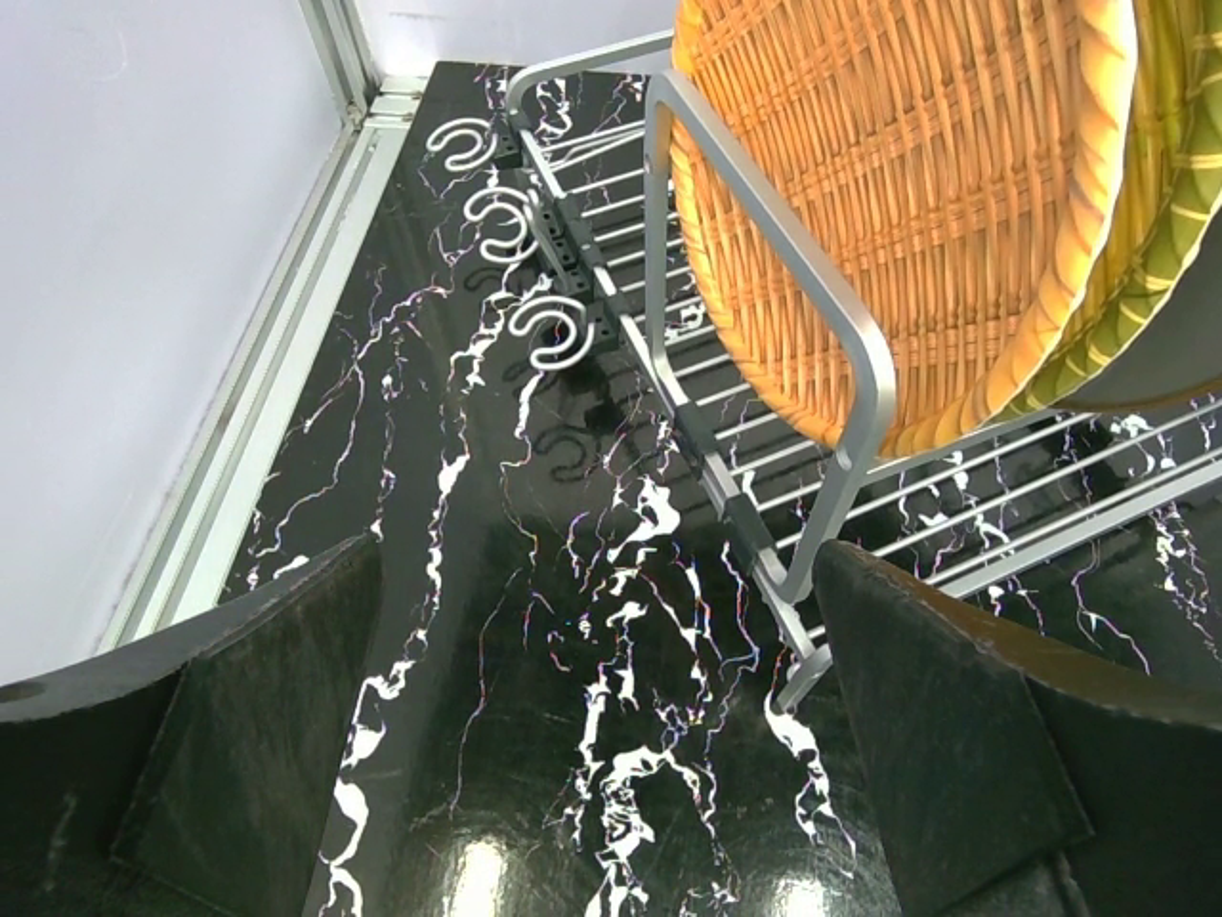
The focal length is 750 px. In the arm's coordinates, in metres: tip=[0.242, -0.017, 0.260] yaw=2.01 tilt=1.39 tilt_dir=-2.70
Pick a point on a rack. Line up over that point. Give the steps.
Rack: pixel (621, 314)
Going straight down, the gripper lands at: (616, 761)
Error right in the image ~ 0.001 m
Error up in the image ~ 0.228 m
Image right, in the arm's axes = (cos(yaw), sin(yaw)) = (cos(2.01), sin(2.01)) = (-0.425, 0.905)
Image up, in the arm's axes = (-sin(yaw), cos(yaw)) = (-0.905, -0.425)
Move = error right * image right + error up * image up = 0.001 * (-0.425, 0.905) + 0.228 * (-0.905, -0.425) = (-0.207, -0.096) m
Target = tip + move = (0.242, -0.017) + (-0.207, -0.096) = (0.035, -0.113) m
Distance to move = sqrt((-0.207)**2 + (-0.096)**2) = 0.228 m
Already lined up (within 0.02 m)? 0.228 >= 0.02, so no
